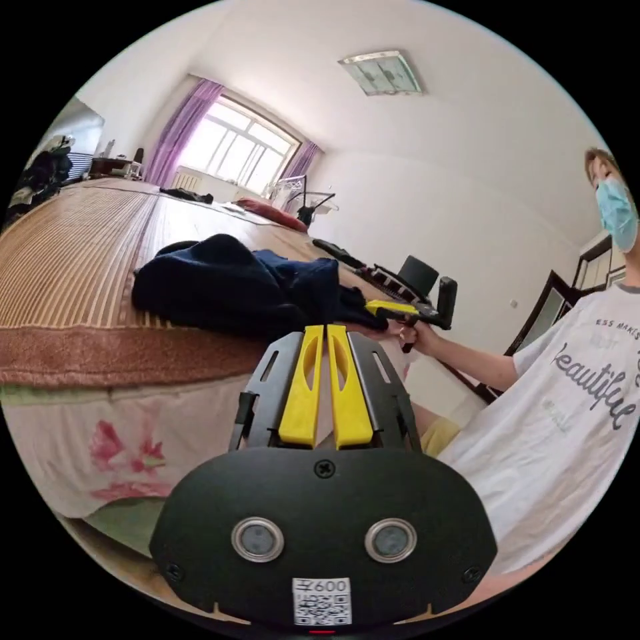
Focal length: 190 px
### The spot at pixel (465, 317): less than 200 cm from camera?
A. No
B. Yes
A

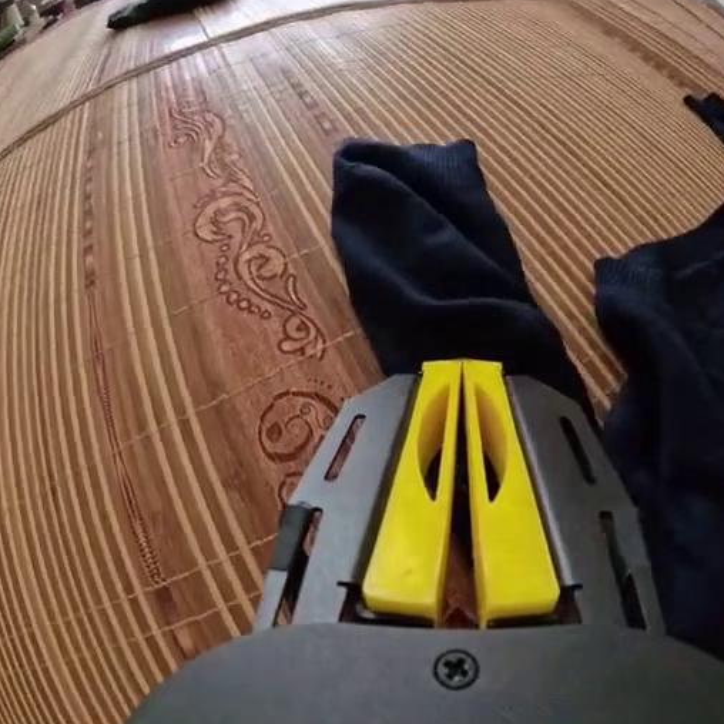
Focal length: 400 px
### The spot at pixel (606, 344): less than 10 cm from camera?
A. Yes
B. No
B

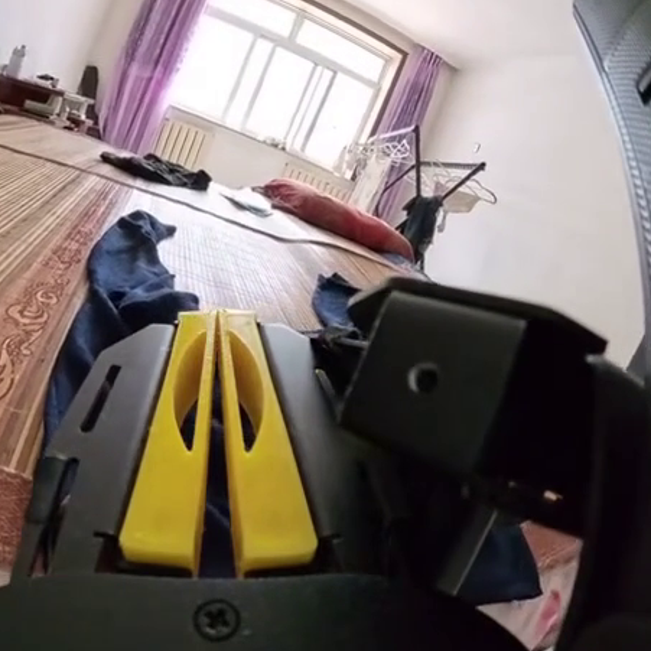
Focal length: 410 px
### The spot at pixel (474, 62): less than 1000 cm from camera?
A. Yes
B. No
A

